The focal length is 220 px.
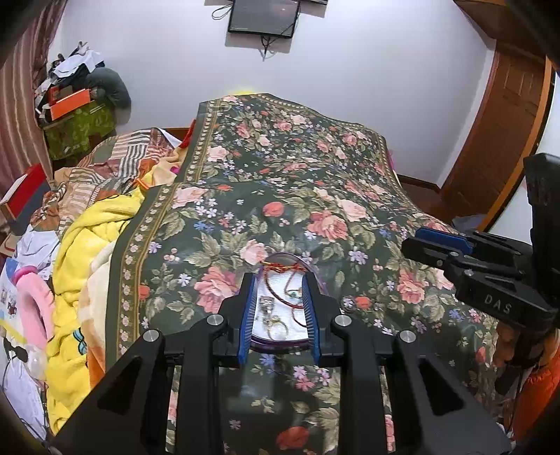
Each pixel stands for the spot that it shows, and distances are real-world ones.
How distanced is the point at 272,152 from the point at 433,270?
496mm

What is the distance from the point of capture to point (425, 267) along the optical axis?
288mm

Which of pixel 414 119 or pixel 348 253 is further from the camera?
pixel 414 119

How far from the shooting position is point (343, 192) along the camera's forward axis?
37.4cm

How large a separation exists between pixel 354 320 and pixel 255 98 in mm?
779

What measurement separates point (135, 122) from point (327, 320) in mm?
1779

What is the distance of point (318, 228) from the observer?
280mm

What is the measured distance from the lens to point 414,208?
59.5 cm

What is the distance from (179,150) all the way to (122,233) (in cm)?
43.5

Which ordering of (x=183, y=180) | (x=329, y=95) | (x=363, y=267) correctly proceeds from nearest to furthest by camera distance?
(x=363, y=267), (x=183, y=180), (x=329, y=95)

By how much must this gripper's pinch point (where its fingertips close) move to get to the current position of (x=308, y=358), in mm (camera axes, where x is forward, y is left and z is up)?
(49, -26, -94)

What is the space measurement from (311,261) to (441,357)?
0.224 metres

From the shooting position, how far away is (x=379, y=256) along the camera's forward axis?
0.278m

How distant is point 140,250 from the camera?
0.220m

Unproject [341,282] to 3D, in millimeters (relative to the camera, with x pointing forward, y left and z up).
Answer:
(249, -73, -70)

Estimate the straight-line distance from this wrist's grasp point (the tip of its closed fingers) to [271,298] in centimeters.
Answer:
7.7

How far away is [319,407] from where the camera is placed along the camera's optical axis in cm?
13.9

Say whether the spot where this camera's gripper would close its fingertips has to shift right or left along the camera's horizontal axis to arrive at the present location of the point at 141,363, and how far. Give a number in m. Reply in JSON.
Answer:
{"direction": "left", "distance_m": 0.048}

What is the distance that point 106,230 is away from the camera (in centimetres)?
28.6

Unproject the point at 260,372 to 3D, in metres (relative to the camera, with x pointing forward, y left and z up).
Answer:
(0.158, 0.019, -0.131)

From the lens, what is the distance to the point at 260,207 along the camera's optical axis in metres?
0.295

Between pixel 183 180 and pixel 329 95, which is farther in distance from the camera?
pixel 329 95

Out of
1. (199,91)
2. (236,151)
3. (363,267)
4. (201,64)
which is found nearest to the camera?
(363,267)

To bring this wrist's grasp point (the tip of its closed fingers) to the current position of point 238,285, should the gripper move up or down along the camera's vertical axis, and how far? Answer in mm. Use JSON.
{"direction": "down", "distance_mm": 28}

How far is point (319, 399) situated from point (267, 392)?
4.9 centimetres

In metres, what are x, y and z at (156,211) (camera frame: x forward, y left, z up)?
(0.275, 0.180, 0.020)

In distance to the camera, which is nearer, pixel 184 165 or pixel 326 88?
pixel 184 165
